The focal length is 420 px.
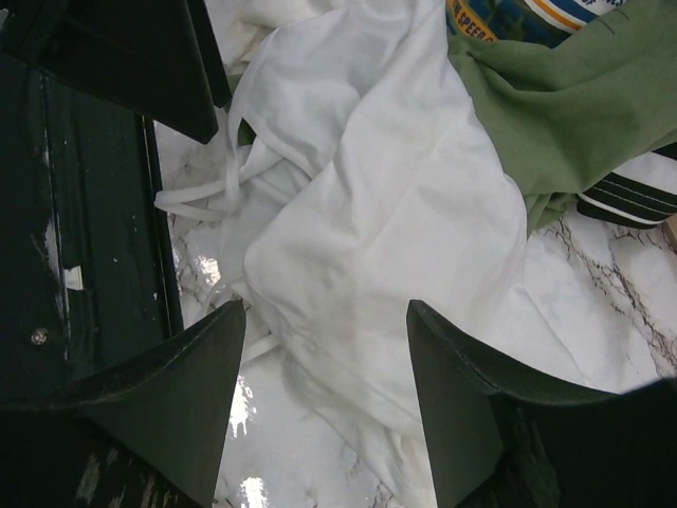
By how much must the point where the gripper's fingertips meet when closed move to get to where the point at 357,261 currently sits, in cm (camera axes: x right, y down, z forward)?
(1.4, -1.7, 7.0)

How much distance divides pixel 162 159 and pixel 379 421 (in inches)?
8.93

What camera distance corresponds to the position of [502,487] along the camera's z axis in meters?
0.07

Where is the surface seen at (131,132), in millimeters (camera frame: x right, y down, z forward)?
(-150, -88, 294)

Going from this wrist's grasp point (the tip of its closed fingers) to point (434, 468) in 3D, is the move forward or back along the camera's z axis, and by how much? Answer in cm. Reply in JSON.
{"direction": "back", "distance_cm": 3.7}

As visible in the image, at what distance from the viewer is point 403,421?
243 mm

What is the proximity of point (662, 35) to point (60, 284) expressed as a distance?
1.243 feet

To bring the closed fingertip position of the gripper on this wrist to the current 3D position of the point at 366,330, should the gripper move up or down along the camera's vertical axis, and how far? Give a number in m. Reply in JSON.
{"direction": "down", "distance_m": 0.021}

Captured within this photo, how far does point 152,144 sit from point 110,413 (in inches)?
10.61

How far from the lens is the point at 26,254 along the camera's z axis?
0.894ft

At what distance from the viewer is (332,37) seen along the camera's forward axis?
246mm

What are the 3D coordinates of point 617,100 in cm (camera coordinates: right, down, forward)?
(14.4, -8.1, 21.4)

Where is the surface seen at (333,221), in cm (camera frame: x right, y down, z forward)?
(-0.4, -1.8, 22.3)

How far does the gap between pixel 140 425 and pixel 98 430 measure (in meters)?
0.01

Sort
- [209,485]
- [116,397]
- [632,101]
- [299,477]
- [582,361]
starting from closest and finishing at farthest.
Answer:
[116,397], [209,485], [632,101], [299,477], [582,361]

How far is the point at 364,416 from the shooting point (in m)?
0.27

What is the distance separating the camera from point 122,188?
0.940 feet

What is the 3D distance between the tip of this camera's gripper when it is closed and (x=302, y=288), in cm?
7.8

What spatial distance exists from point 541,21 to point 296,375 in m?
0.27

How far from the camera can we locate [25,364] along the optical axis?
261 mm

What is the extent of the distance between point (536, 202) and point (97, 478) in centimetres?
26.3

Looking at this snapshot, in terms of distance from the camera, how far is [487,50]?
25.8 cm

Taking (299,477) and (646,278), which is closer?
(299,477)

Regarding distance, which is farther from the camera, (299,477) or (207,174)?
(207,174)

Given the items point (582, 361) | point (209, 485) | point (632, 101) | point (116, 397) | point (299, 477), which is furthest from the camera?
point (582, 361)

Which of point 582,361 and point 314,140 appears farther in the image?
point 582,361

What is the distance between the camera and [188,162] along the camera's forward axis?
291 mm
